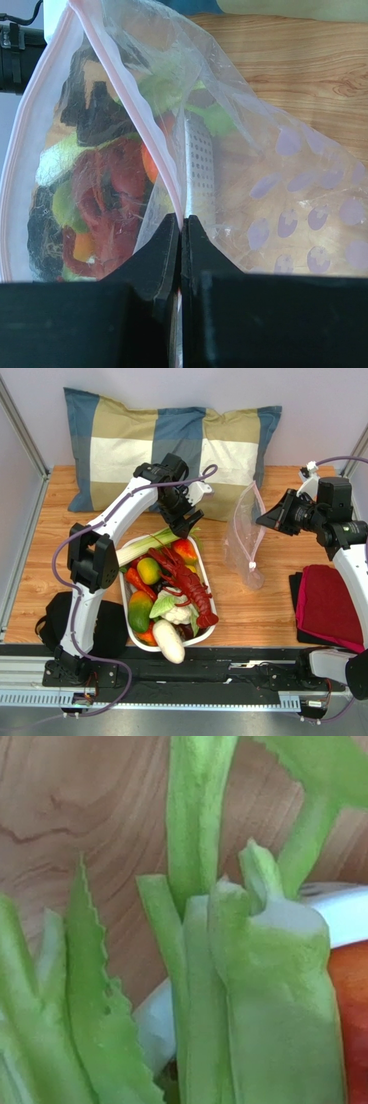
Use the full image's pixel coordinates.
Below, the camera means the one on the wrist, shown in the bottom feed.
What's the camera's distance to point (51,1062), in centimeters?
Looks like 15.8 centimeters.
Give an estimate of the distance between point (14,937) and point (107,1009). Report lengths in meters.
It comes to 0.024 meters.
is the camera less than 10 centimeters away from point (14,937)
no
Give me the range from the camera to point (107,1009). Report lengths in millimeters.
Close to 164 millimeters.
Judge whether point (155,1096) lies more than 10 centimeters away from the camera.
yes
